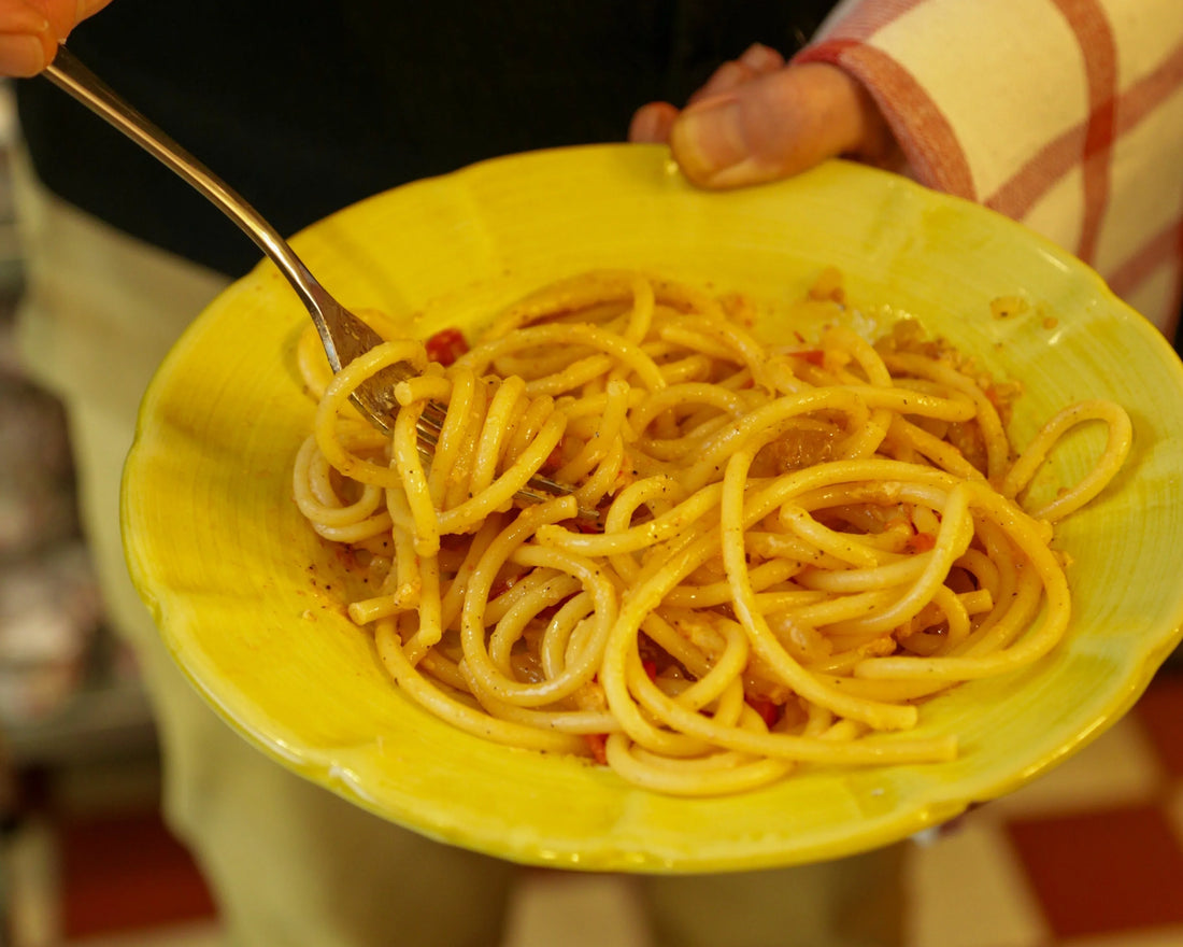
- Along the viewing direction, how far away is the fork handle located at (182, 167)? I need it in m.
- 0.416 metres from the camera.
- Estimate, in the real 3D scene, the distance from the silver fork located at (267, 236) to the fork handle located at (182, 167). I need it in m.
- Approximately 0.025 metres.
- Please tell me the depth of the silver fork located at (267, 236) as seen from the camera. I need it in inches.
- Somewhere near 16.7 inches.
